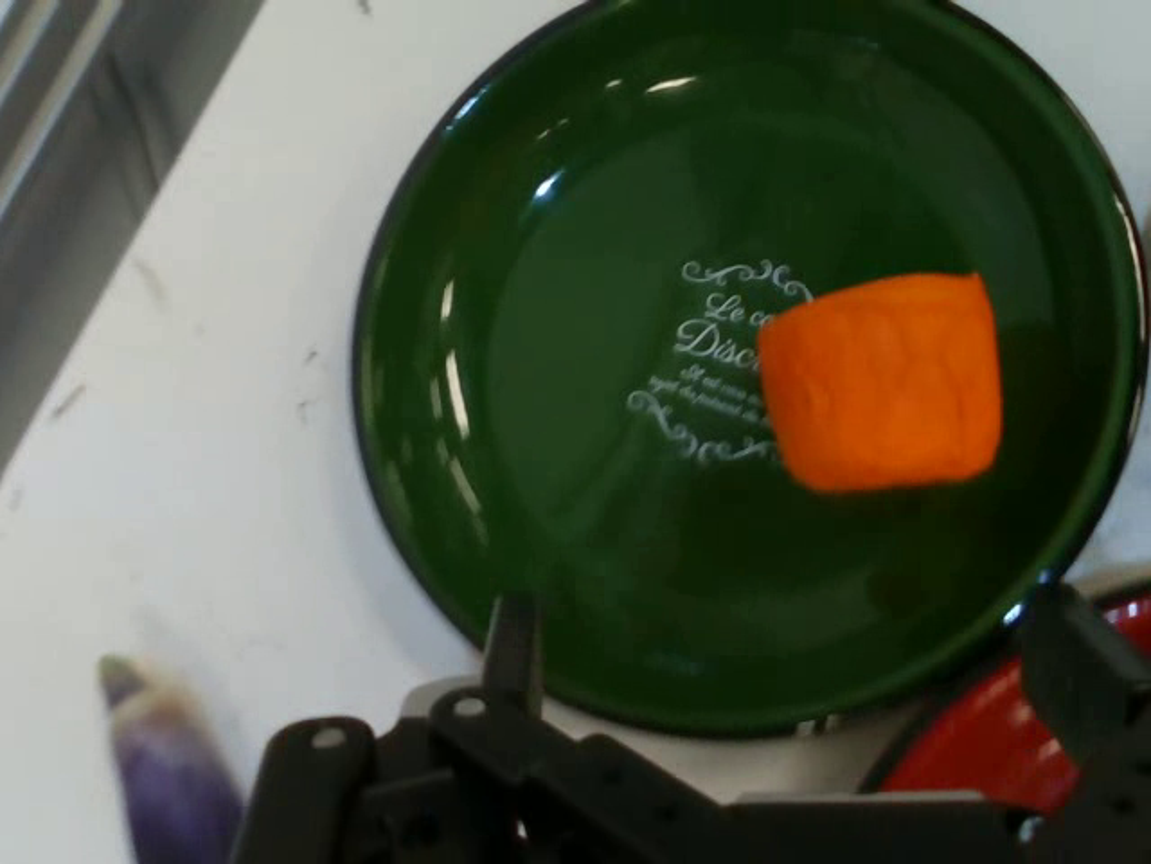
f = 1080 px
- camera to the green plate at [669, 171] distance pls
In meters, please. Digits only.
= 0.352
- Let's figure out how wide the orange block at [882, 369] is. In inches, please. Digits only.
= 2.3
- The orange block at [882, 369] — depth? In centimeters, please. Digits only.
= 26.6
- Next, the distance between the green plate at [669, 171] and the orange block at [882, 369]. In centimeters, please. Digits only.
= 11.9
